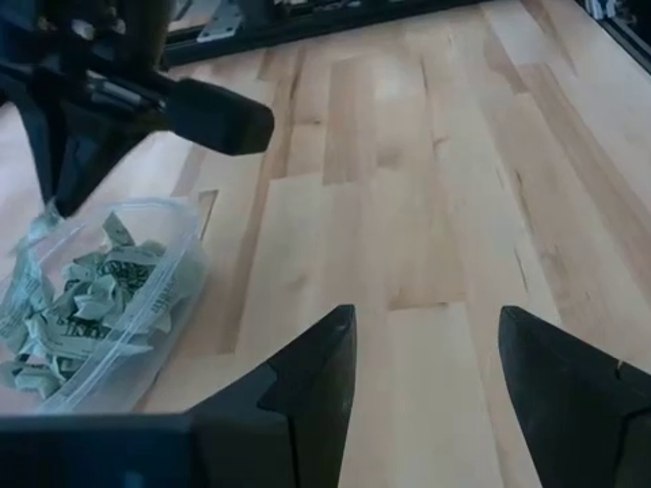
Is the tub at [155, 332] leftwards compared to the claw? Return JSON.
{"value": true}
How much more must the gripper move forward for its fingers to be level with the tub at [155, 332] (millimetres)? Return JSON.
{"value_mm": 111}
